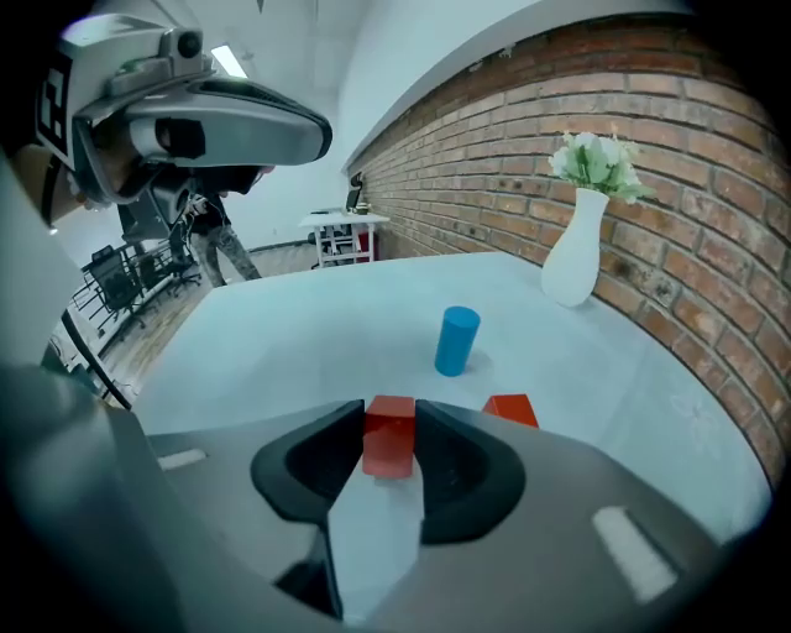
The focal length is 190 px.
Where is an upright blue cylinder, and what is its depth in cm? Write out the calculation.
Location: (455, 340)
Edges: (438, 338), (472, 344)
Size in the image = √((472 − 438)² + (344 − 338)²) = 35 px
Physical size ≈ 2.9 cm
Distance = focal length × physical size ÷ size in the image = 190 × 2.9 ÷ 35 = 15.7 cm
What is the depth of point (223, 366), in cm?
16.5
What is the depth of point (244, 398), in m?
0.138
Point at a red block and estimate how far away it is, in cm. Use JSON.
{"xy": [388, 440], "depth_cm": 10.1}
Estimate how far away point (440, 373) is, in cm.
17.1
